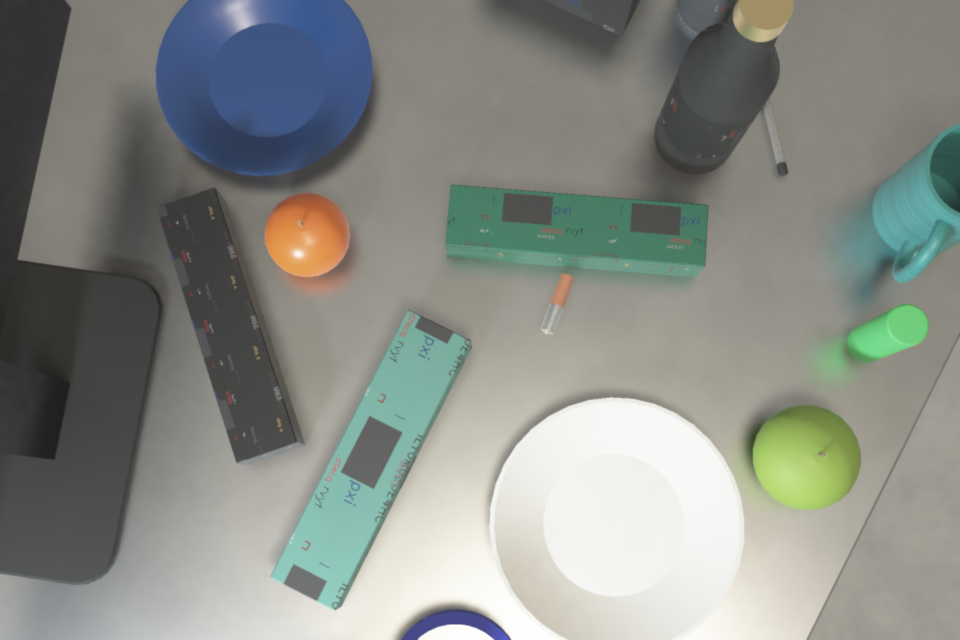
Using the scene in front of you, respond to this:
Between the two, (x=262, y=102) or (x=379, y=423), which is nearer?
(x=379, y=423)

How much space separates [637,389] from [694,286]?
86mm

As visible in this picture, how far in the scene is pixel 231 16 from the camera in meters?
0.893

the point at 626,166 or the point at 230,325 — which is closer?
the point at 230,325

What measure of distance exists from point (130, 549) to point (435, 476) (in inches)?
8.66

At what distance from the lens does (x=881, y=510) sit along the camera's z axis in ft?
5.393

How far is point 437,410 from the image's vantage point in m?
0.828

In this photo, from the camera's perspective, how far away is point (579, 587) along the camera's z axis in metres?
0.829

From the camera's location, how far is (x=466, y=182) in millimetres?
881

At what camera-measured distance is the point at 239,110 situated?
88.6 centimetres

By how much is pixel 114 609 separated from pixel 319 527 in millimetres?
162

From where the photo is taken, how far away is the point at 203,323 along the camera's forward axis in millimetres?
826

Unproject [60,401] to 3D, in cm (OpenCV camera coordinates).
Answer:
(-29.3, 5.7, 83.4)

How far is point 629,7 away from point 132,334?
423 mm

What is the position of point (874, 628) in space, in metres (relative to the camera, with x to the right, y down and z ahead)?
(0.534, 0.418, 1.618)

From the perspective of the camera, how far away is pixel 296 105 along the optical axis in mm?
887

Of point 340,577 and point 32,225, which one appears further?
point 32,225

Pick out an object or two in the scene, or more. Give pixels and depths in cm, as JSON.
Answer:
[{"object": "battery", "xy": [557, 303], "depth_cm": 85.5}, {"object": "pencil", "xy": [775, 138], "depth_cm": 87.8}]
